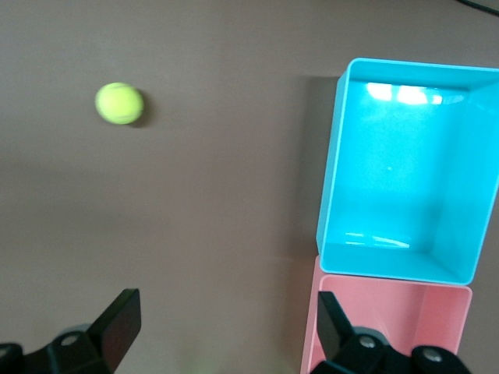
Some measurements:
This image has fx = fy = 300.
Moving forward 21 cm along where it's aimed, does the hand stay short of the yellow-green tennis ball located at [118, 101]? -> Yes.
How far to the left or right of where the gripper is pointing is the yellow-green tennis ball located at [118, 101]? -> Left by 19.9 cm.
